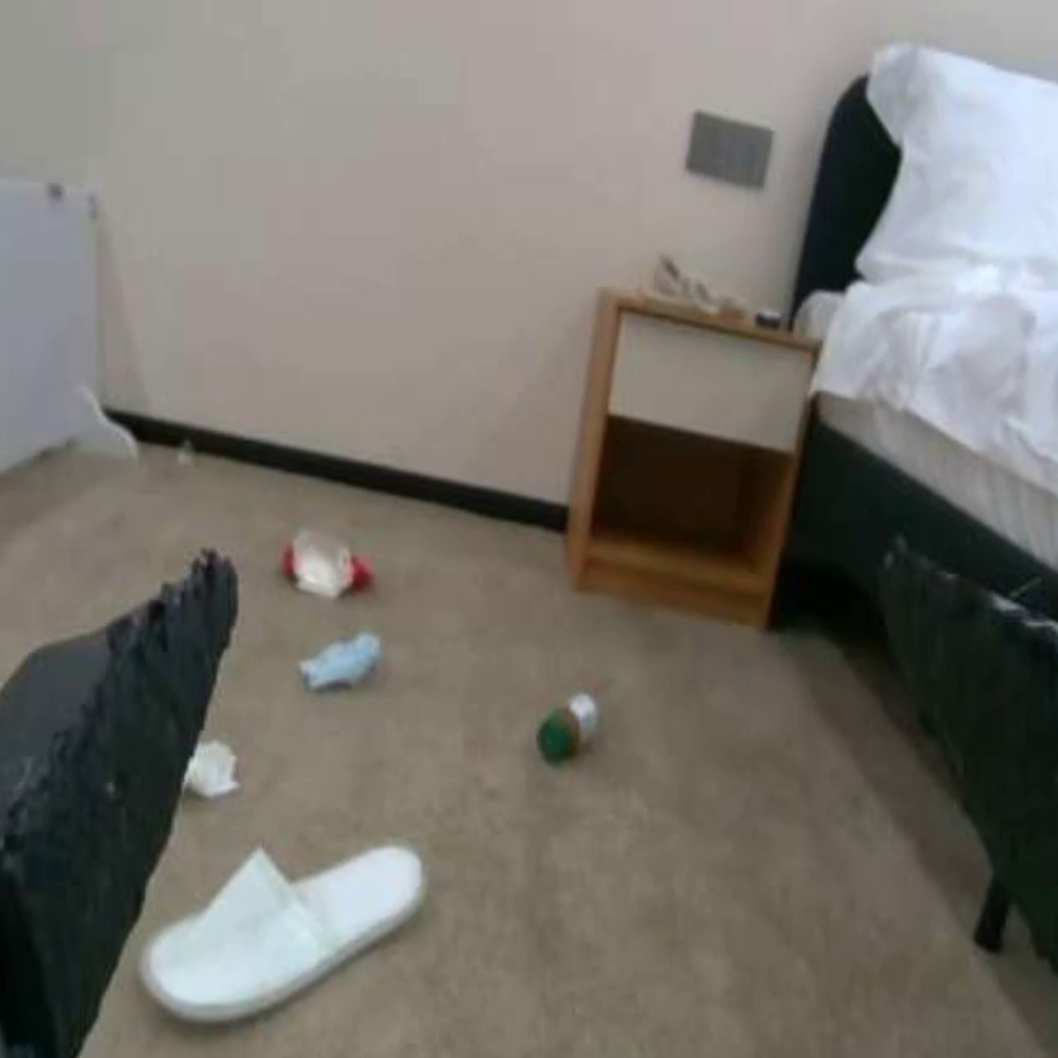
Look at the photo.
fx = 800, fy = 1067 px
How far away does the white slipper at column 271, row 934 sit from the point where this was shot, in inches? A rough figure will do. 28
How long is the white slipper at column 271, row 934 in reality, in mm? 248
